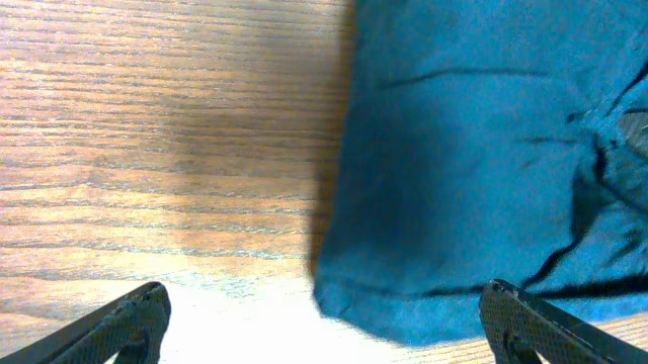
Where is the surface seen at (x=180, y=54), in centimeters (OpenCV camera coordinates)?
(-8.8, -7.8, 19.8)

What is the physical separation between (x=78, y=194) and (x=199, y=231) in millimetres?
67

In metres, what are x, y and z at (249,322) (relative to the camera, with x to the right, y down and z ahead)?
(-0.044, 0.080, 0.187)

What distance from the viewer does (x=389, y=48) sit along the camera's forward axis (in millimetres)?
216

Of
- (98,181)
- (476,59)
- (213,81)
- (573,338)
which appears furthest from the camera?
(476,59)

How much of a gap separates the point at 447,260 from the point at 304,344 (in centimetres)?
10.0

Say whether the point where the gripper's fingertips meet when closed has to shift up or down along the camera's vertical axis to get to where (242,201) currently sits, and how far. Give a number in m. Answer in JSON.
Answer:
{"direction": "up", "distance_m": 0.022}

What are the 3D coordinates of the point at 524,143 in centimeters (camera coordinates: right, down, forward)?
(13.6, -2.7, 22.5)

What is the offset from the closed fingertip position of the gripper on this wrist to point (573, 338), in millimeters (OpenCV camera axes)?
(49, -3, -31)

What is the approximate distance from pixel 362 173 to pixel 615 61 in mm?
213

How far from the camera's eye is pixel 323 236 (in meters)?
0.203

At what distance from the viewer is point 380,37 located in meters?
0.218

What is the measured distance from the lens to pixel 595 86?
237 millimetres

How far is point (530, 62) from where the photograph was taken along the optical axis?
0.232m

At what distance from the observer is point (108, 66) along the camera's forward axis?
188 millimetres

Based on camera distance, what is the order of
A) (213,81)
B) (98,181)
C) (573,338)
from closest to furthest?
1. (573,338)
2. (98,181)
3. (213,81)

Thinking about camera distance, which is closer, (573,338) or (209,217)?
(573,338)

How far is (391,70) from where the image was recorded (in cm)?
21.4

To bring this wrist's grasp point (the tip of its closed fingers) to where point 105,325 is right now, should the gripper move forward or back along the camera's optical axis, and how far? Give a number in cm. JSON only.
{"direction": "back", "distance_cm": 2.4}

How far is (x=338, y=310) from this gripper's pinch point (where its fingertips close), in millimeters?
108

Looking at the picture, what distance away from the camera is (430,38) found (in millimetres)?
217

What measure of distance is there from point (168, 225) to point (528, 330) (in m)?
0.174

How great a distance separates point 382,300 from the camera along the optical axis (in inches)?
7.54

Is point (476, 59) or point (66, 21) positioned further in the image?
point (476, 59)

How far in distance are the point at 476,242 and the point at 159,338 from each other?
0.183 m

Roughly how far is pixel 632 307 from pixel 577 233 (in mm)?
65

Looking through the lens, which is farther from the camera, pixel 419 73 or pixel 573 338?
pixel 419 73
